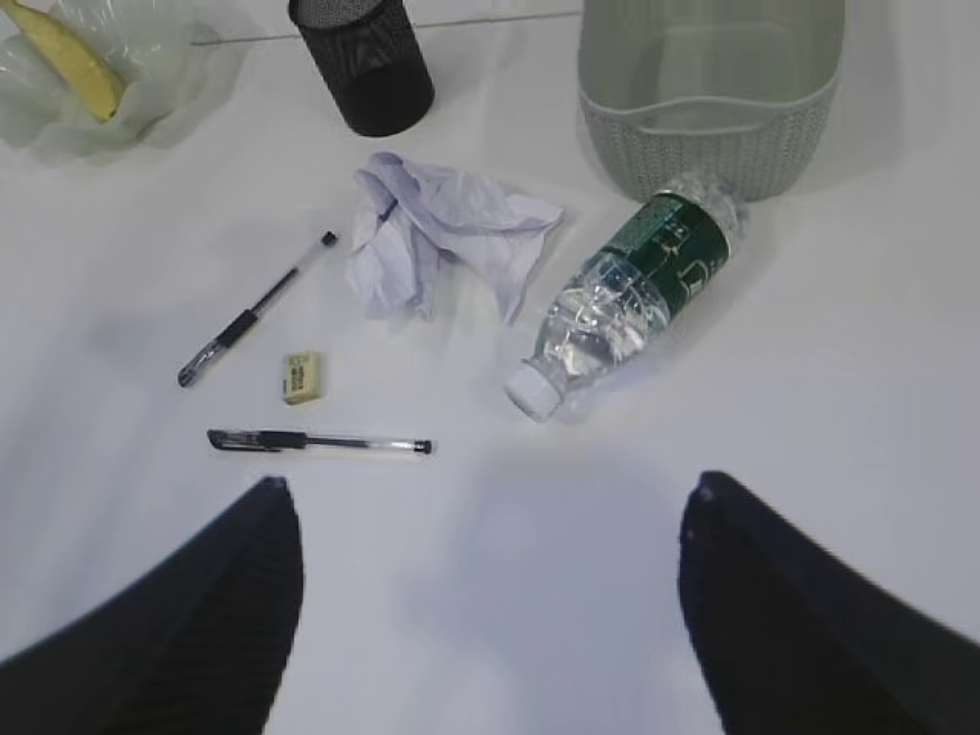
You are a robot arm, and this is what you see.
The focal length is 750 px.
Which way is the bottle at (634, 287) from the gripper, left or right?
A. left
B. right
B. right
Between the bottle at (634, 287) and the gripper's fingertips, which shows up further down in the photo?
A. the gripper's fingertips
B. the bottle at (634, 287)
A. the gripper's fingertips
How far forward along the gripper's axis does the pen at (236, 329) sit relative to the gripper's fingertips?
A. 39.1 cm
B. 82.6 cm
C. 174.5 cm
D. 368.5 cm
A. 39.1 cm
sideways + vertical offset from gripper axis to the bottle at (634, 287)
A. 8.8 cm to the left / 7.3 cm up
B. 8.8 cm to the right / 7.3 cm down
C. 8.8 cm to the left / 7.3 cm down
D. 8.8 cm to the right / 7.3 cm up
B. 8.8 cm to the right / 7.3 cm down
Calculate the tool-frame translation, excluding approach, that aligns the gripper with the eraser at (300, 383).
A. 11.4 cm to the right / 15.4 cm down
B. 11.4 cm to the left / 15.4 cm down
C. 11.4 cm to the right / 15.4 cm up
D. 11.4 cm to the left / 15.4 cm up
B. 11.4 cm to the left / 15.4 cm down
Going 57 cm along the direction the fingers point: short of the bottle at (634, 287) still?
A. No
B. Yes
A. No
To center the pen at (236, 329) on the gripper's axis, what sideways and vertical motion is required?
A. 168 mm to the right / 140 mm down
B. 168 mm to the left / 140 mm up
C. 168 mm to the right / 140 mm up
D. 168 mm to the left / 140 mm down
D. 168 mm to the left / 140 mm down
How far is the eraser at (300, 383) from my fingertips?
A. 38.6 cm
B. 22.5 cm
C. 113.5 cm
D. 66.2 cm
A. 38.6 cm
